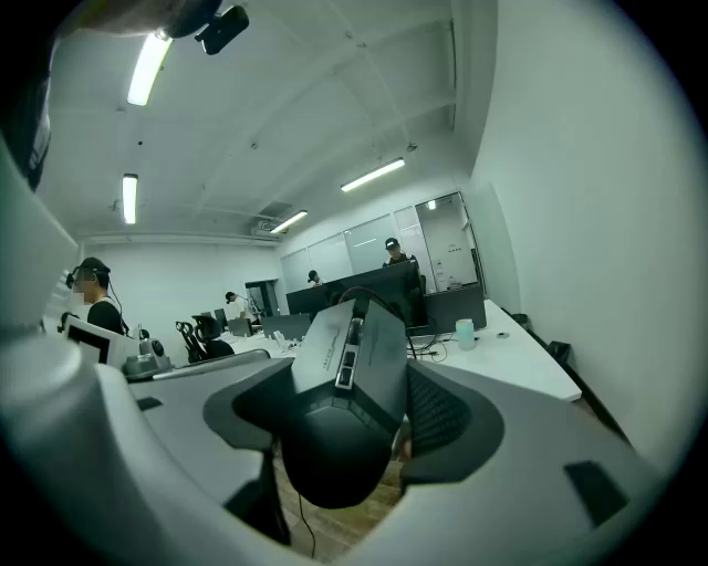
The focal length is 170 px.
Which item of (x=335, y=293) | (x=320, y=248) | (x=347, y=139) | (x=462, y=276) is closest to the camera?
(x=335, y=293)

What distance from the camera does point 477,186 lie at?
2100 mm

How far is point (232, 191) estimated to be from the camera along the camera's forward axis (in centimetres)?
289.2

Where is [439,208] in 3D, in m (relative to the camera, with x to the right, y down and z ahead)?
(1.736, -1.460, 3.012)

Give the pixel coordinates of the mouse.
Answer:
[345, 359]

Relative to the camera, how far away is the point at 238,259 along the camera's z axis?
4.104m

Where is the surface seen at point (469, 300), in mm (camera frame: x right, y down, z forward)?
(614, 105, 782)

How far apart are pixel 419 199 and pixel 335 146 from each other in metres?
1.833

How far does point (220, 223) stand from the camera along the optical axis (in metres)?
3.696

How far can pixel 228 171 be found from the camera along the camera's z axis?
2323 mm

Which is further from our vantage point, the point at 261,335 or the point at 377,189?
the point at 377,189

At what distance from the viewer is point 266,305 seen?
496.4 cm

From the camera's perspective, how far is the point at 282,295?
5059 millimetres

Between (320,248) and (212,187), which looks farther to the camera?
(320,248)

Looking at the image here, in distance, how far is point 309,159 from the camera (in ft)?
8.970

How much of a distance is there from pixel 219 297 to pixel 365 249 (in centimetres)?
383.8

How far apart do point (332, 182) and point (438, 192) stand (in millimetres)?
2419

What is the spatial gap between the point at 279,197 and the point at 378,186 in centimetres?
242.9
